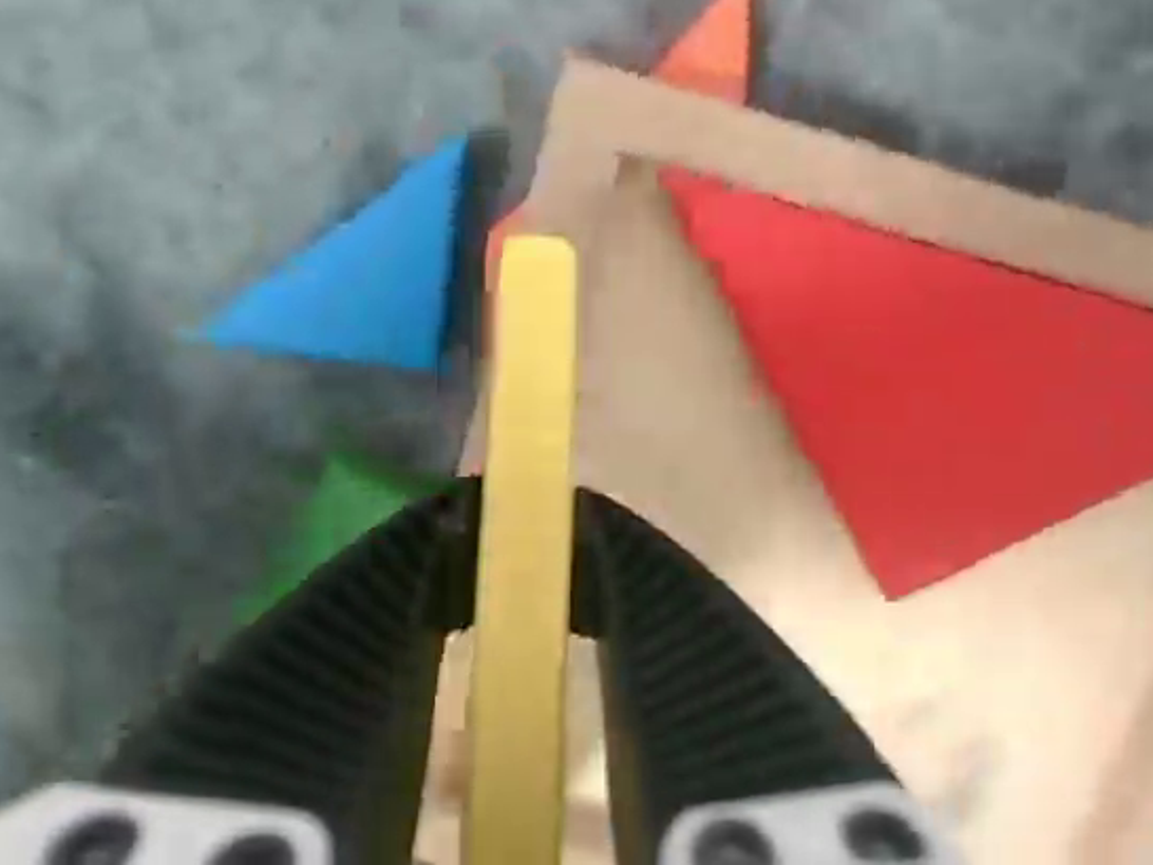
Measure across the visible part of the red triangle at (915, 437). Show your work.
Physical size: about 5.0 cm
Opposite edges: (876, 574), (969, 256)
Apparent size = sqrt((969 - 876)^2 + (574 - 256)^2) = 331 px
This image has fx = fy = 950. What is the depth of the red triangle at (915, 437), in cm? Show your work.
Distance from the camera = focal length * physical size / apparent size = 950 * 5.0 / 331 = 14.4 cm
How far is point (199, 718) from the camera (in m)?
0.09
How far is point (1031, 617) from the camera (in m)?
0.16
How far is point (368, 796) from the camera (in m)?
0.08
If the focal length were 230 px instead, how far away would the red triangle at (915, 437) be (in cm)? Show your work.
Distance from the camera = focal length * physical size / apparent size = 230 * 5.0 / 331 = 3.5 cm
